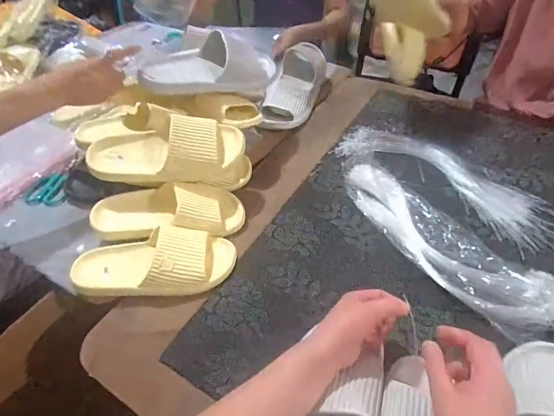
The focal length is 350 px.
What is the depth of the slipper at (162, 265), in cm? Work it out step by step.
Edges: (73, 262), (236, 260)
Actual span parallel to the image plane ≈ 25.8 cm
Apparent span = sqrt((236 - 73)^2 + (262 - 260)^2) = 163 px
Distance from the camera = focal length * actual span / apparent span = 350 * 25.8 / 163 = 55.4 cm
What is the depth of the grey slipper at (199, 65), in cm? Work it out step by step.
Edges: (139, 65), (277, 70)
Actual span parallel to the image plane ≈ 26.0 cm
Apparent span = sqrt((277 - 139)^2 + (70 - 65)^2) = 138 px
Distance from the camera = focal length * actual span / apparent span = 350 * 26.0 / 138 = 65.9 cm
